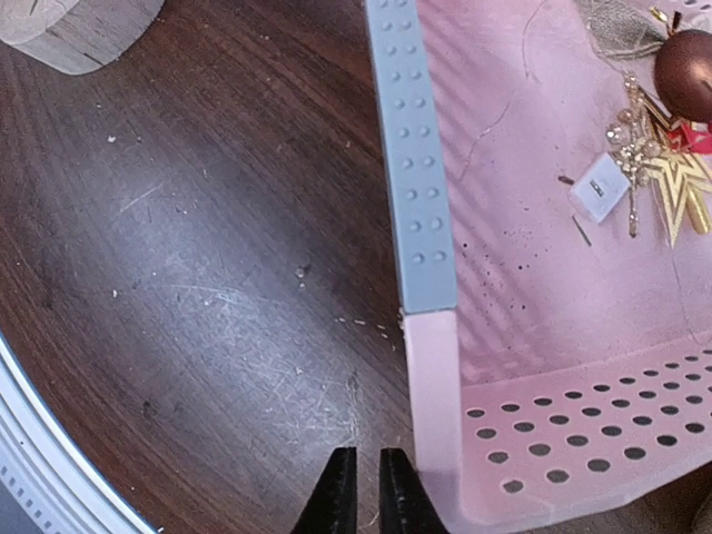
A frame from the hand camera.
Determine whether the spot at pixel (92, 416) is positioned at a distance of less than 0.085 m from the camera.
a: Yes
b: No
b

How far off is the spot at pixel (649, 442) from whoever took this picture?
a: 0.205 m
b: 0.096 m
b

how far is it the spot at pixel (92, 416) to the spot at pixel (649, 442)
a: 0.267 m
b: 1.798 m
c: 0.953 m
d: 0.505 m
a

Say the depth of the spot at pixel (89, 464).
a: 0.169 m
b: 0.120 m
a

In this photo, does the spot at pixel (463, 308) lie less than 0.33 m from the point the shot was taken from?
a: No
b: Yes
b

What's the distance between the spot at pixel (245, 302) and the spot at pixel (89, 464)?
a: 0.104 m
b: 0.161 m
b

